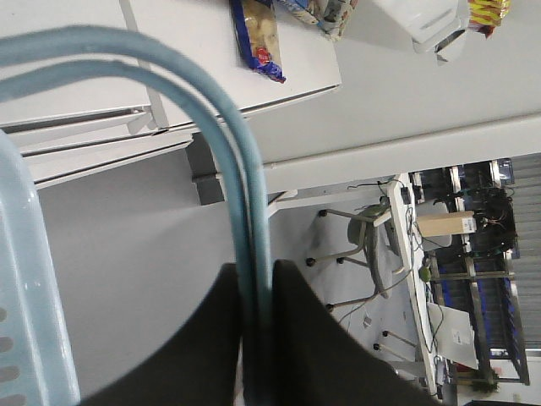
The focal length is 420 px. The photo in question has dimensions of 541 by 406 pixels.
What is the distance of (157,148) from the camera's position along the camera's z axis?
4.214 ft

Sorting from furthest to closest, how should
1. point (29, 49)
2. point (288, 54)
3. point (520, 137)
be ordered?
point (520, 137) → point (288, 54) → point (29, 49)

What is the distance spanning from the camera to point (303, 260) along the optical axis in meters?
2.509

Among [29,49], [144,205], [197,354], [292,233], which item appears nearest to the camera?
[197,354]

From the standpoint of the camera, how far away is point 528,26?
1.103 meters

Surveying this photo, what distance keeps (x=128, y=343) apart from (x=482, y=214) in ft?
5.613

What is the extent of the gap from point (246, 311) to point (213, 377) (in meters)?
0.030

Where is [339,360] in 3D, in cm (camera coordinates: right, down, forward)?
(1.4, 3.0, 7.3)

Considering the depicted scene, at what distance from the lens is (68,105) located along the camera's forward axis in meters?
0.362

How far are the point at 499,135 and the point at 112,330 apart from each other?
1.238 meters

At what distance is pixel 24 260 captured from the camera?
0.239 m

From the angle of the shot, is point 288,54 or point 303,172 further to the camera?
point 303,172

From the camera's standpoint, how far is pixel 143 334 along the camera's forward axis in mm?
1310

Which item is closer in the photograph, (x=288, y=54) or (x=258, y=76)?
(x=258, y=76)

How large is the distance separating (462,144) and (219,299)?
1.311 meters

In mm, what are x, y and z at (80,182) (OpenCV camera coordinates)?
(-508, -10, 1183)

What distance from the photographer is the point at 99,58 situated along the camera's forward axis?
0.449m

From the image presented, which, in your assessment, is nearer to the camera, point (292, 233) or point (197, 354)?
point (197, 354)

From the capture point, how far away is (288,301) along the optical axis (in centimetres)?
9.3

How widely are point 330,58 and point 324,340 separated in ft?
3.757

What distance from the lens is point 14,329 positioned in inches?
9.27

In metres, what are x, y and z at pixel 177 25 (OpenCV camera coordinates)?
(-0.105, -0.203, 0.532)
